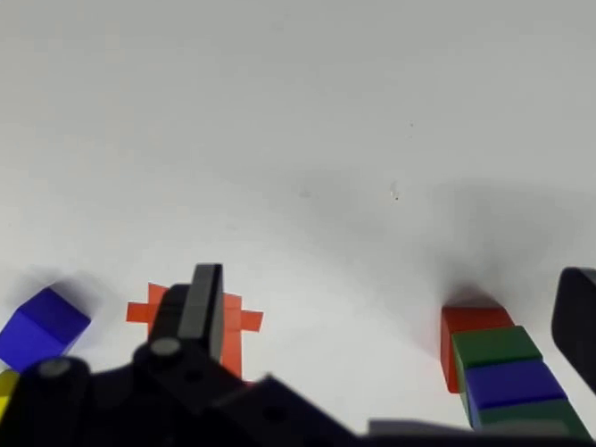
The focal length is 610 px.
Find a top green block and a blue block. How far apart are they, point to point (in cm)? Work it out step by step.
Top green block: pixel (500, 345), depth ≈ 40.9 cm
Blue block: pixel (37, 336), depth ≈ 49.4 cm
Offset in the image plane ≈ 34.3 cm
Depth offset = 49.4 - 40.9 = 8.5 cm
Straight-line distance = sqrt(offset in the image plane^2 + depth offset^2) = sqrt(34.3^2 + 8.5^2) = 35.3 cm
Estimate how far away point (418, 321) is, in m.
0.500
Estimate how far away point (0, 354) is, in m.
0.503
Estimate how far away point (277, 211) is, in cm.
49.5
